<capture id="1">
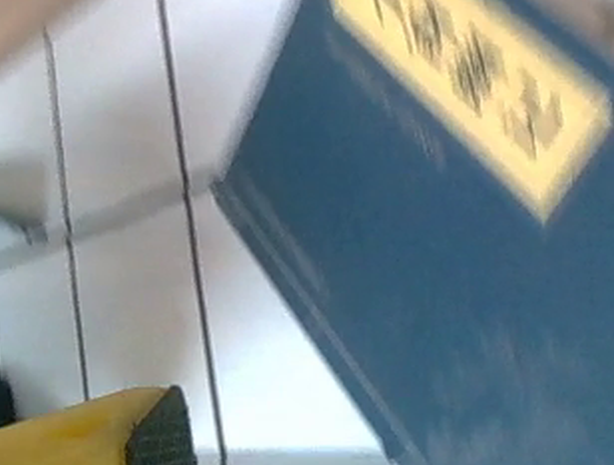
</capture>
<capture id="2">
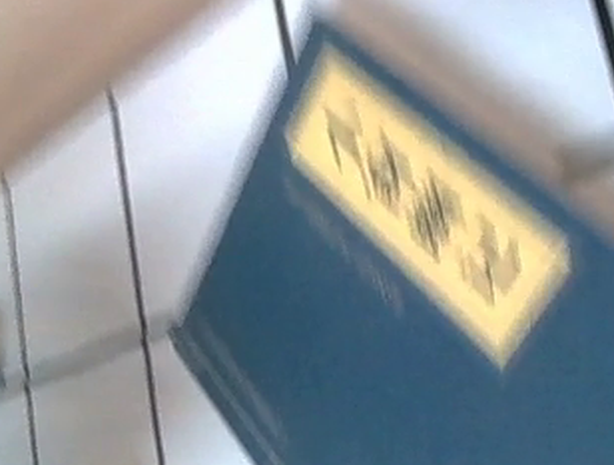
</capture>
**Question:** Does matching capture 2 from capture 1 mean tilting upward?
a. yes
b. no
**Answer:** a

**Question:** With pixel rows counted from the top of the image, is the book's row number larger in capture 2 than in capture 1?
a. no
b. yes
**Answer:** b

